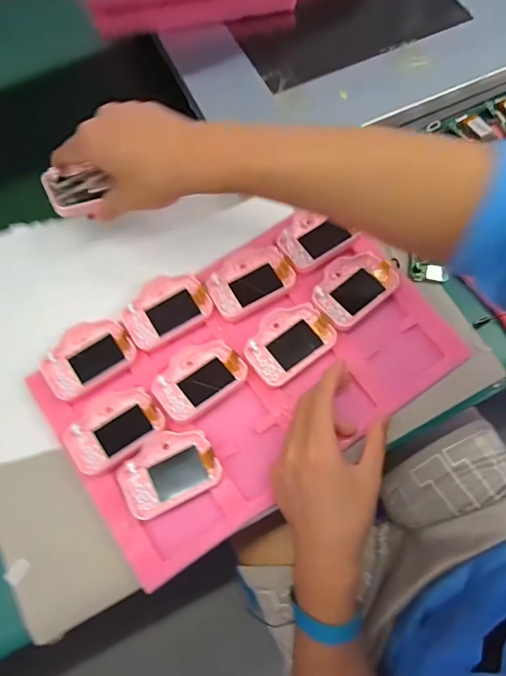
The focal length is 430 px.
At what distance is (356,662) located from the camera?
0.355 meters

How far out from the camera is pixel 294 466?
1.084 ft

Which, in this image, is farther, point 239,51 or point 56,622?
point 239,51

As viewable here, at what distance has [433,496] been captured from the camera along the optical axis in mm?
509

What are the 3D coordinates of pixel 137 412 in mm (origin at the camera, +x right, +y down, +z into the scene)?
(-110, 73, 403)

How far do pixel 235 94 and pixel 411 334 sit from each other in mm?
320

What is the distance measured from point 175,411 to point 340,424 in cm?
15.1

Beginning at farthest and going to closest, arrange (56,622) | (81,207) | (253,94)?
(253,94)
(81,207)
(56,622)

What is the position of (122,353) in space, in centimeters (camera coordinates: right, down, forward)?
(-12.5, 1.7, 41.4)

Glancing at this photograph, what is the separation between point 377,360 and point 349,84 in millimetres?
297

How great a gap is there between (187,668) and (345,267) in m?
1.469

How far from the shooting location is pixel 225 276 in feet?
1.461

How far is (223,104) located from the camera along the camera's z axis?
0.499m

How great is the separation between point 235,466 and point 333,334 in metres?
0.156

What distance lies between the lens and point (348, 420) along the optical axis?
0.388 m

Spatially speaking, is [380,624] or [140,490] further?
[380,624]

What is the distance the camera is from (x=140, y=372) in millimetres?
415

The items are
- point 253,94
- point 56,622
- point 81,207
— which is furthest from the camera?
point 253,94

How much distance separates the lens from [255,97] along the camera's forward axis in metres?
0.499

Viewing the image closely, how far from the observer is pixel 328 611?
0.315 m

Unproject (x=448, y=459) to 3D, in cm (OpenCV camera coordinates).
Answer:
(24.0, 15.1, 51.4)

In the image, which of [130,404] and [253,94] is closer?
[130,404]

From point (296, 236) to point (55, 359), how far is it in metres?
0.271
